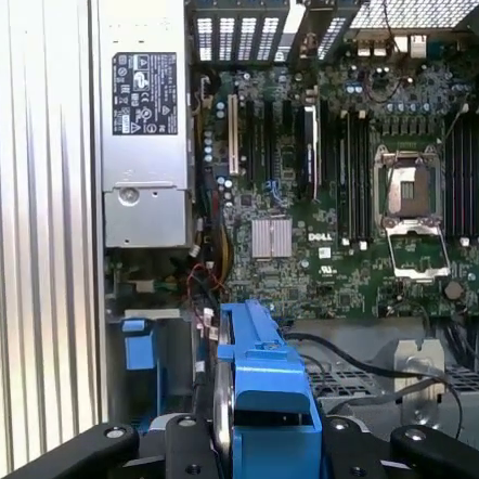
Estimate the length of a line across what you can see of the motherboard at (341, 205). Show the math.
Actual size ≈ 29.4 cm
Endpoints: (338, 61), (345, 316)
Size in pixels = √((345 - 338)² + (316 - 61)²) = 255 px
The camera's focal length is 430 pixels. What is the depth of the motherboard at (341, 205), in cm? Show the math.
Distance from the camera = focal length · actual size / size in pixels = 430 · 29.4 / 255 = 49.6 cm
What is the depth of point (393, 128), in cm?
48.7
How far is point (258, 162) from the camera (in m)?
0.493
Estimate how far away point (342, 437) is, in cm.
9.9
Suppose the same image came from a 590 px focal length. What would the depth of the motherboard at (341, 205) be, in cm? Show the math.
Distance from the camera = focal length · actual size / size in pixels = 590 · 29.4 / 255 = 68.0 cm
